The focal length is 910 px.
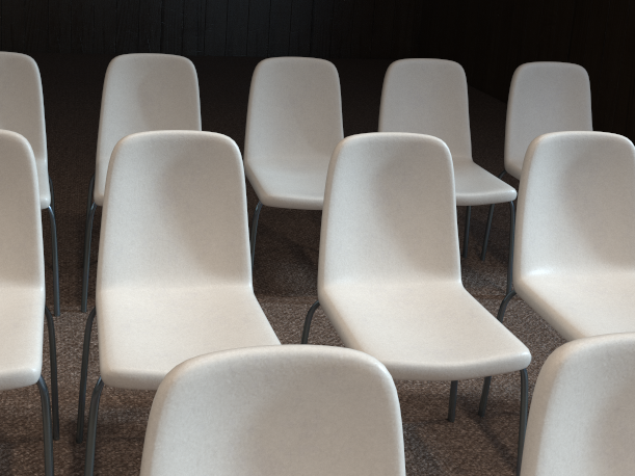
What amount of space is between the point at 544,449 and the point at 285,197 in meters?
2.00

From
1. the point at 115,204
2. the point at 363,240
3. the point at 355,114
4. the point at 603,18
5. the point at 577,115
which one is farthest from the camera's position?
the point at 355,114

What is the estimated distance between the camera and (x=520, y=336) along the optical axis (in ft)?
11.7

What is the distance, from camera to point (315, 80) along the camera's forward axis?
379cm

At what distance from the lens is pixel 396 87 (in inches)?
154

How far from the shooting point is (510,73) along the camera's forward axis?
7443 millimetres

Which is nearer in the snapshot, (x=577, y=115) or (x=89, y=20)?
(x=577, y=115)

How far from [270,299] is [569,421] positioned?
7.27 feet

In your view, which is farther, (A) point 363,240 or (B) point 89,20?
(B) point 89,20

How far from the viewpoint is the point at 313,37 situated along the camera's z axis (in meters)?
8.92

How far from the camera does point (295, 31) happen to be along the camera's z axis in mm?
8855

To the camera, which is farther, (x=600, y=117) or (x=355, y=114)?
(x=355, y=114)

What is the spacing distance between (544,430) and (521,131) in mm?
2756

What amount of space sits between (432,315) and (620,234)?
740 millimetres

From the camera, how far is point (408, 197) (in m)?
2.72

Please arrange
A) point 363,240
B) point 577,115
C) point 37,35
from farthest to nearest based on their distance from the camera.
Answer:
point 37,35, point 577,115, point 363,240

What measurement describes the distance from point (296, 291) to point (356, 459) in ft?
7.62

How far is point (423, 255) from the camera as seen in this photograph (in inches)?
108

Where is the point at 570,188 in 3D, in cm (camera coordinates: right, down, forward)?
(77, -16, 289)

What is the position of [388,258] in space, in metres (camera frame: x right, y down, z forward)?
(0.20, 0.05, 2.73)

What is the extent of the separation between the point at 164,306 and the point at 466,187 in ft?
5.34

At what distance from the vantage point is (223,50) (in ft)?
28.7

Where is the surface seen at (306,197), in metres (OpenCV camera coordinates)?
(-0.04, -0.15, 3.41)
